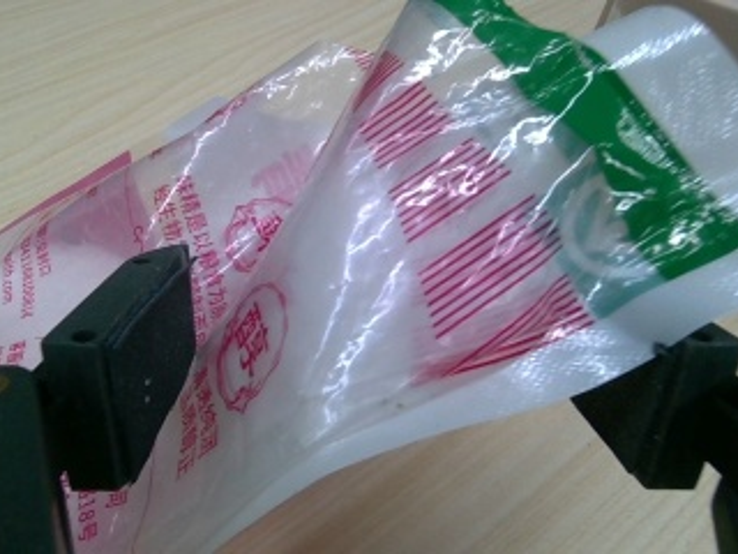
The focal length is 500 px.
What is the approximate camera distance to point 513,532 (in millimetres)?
143

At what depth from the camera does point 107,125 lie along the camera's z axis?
0.794 feet

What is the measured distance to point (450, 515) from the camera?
144 millimetres

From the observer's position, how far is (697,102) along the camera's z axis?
0.09 metres

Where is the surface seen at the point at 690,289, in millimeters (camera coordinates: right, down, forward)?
(49, 2, 79)

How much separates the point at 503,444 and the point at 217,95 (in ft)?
0.69

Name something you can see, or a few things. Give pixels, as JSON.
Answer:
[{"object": "plastic bags", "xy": [446, 231]}]

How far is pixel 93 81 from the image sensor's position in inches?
10.41

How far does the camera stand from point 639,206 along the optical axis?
86 millimetres

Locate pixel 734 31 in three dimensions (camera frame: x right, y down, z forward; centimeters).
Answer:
(9.1, -6.2, 13.1)

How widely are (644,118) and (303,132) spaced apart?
7.2 cm

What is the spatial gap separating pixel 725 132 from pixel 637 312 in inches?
1.69

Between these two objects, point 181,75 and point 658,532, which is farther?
point 181,75

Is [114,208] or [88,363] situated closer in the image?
[88,363]

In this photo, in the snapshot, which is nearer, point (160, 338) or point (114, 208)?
point (160, 338)

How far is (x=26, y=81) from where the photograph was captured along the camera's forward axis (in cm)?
26.4

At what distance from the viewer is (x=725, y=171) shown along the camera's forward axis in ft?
0.28
